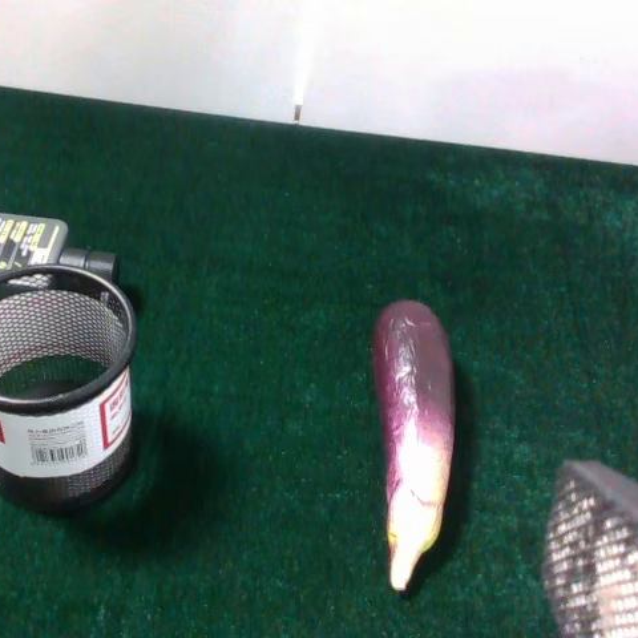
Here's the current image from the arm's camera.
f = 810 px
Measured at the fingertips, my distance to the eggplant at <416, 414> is 326 millimetres.
